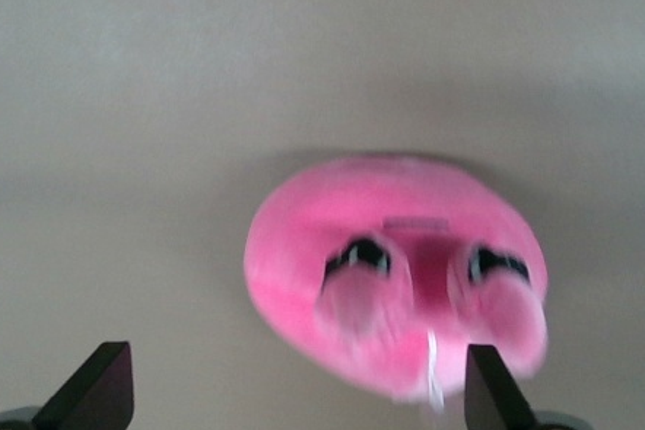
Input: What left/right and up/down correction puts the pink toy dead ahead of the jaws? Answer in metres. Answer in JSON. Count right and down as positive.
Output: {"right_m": 0.035, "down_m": -0.004}
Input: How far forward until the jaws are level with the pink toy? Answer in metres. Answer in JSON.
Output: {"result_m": 0.112}
